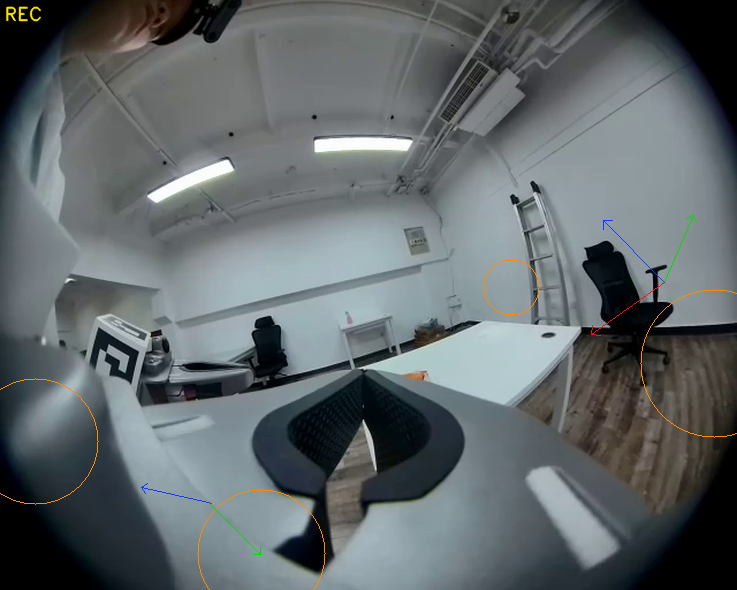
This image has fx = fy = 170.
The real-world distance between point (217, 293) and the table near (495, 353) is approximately 3.25m.
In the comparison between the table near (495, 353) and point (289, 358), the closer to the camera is the table near (495, 353).
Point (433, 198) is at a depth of 2.95m.
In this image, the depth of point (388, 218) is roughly 2.81m.
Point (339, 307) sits 2.58m from the camera.
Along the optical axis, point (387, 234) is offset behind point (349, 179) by 0.42m.
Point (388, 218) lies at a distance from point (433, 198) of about 1.02m.
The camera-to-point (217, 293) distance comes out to 2.13m.
